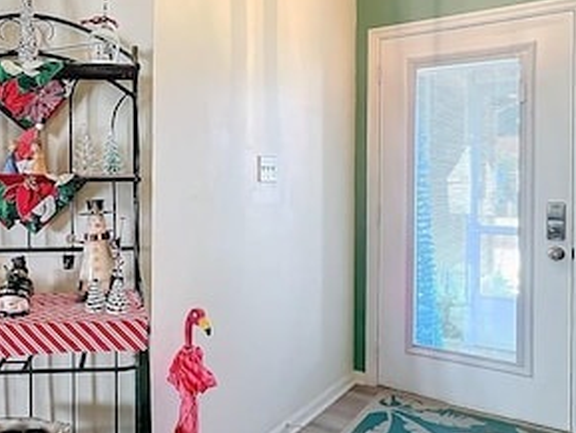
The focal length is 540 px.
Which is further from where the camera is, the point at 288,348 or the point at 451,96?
the point at 451,96

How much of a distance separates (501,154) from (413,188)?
1.54ft

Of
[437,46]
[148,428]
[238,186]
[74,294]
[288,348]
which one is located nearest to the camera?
[148,428]

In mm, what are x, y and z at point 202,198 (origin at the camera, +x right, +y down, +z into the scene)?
(-338, -70, 2020)

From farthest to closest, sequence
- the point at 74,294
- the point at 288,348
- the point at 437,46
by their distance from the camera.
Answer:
the point at 437,46 → the point at 288,348 → the point at 74,294

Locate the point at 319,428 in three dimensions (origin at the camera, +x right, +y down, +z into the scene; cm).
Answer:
(12, 106, 290)

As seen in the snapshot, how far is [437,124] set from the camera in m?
3.27

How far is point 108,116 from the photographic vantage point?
1685 mm

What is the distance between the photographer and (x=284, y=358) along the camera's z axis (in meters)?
2.70

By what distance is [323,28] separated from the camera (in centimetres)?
301

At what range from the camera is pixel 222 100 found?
2.12m

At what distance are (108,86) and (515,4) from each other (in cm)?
232

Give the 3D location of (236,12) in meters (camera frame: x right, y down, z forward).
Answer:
(-0.23, -0.85, 2.19)

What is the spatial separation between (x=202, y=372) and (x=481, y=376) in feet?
6.61

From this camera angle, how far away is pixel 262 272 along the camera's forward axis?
2.48m

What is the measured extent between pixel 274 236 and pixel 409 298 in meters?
1.17

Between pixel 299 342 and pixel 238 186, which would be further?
pixel 299 342

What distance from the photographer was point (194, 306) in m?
1.99

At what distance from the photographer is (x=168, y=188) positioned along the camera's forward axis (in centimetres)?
182

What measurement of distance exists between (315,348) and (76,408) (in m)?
1.58

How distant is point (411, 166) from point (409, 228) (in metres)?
0.36

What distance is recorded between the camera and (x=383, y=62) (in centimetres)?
336

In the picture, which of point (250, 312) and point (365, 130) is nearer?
point (250, 312)
